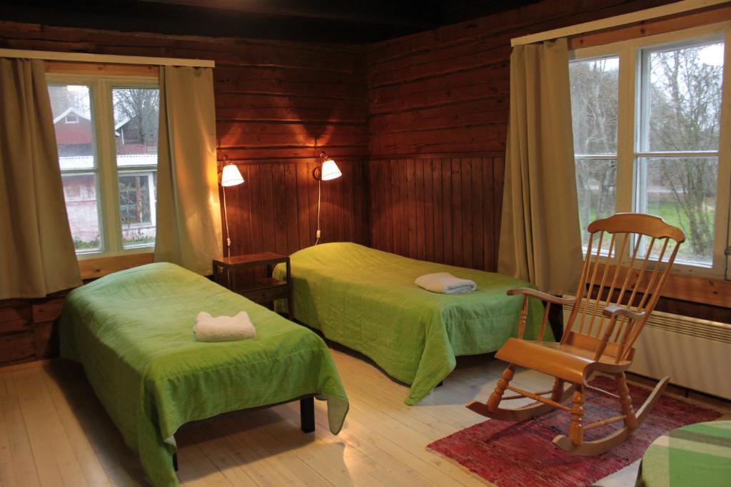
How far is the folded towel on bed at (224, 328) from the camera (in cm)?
306.1
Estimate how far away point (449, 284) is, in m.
3.979
